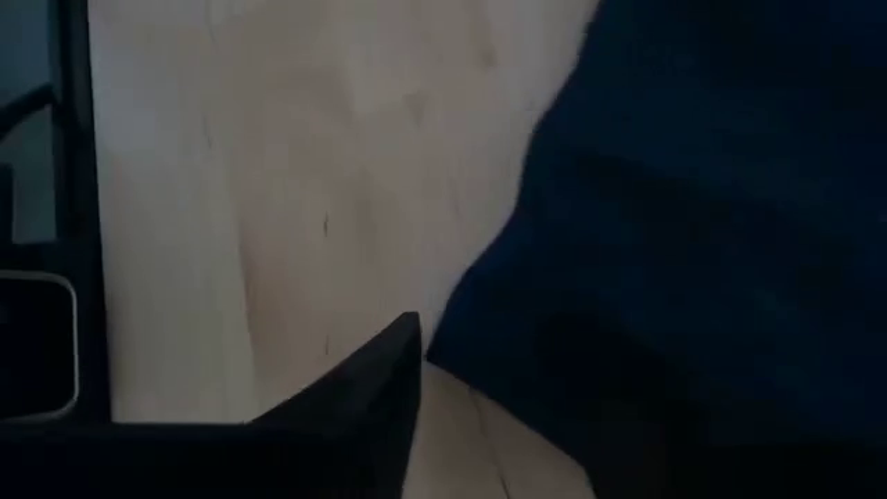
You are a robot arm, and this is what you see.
Is the dark cloth @ [670, 295] sitting left or right of the fingertips?
right
Estimate the distance between the camera and the dark cloth @ [670, 295]. [inches] A rough figure will do.
about 4 inches
